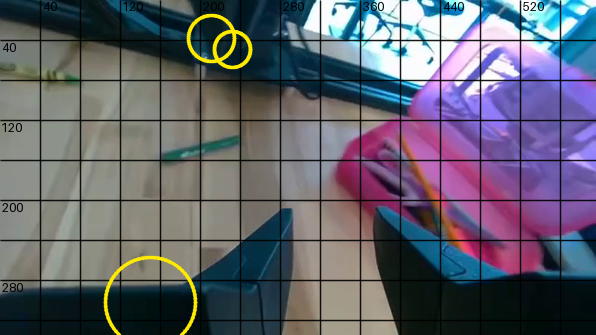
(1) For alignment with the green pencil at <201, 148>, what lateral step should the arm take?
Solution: Left: 10.1 cm.
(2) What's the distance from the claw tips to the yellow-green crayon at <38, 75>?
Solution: 29.3 cm.
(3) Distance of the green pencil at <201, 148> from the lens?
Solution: 27.1 cm.
